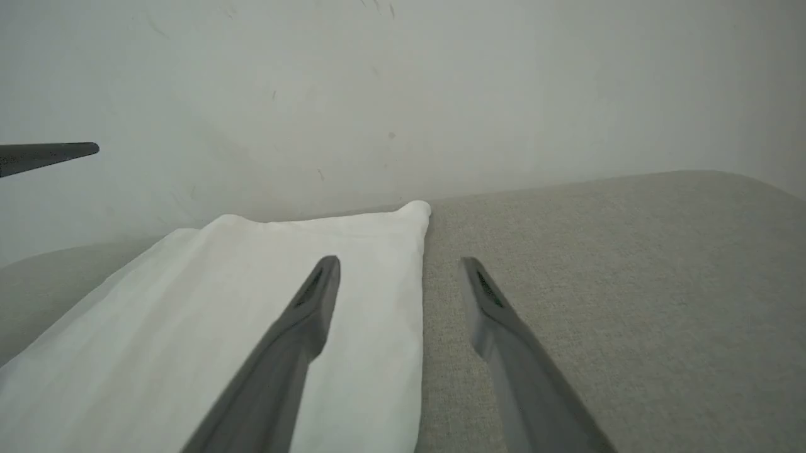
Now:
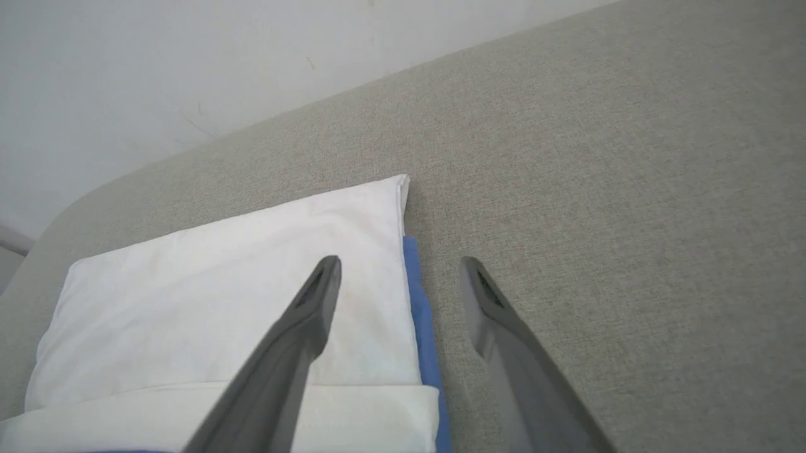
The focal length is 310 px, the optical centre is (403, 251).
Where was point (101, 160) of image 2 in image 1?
[73, 220]
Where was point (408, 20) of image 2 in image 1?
[425, 157]
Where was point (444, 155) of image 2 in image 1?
[460, 323]
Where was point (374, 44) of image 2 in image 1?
[389, 171]
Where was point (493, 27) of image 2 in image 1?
[502, 177]
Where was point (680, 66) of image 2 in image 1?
[714, 265]
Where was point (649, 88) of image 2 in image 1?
[688, 286]
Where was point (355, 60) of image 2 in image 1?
[367, 181]
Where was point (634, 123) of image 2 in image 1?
[682, 329]
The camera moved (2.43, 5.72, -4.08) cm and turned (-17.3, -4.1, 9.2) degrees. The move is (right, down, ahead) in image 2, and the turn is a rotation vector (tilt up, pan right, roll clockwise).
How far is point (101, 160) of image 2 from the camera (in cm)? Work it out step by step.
Same point in image 1: (73, 220)
Lens distortion: too large to triangulate
Depth ≈ 64.0 cm
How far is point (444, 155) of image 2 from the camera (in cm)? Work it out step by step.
Same point in image 1: (460, 323)
Lens distortion: small
Corrected for the turn = (460, 323) rotated by (17.3, 4.1, -9.2) degrees = (485, 217)
Disparity in y = 217 - 155 = 62 px
Pixels from centre = 217 - 251 = -34 px
Depth = (focal length · move down - pixels from centre · move ahead) / disparity = (310 · 5.72 - (-34) · (-4.08)) / 62 = (1773.2 - 138.72) / 62 = 1634.48 / 62 = 26.4 cm
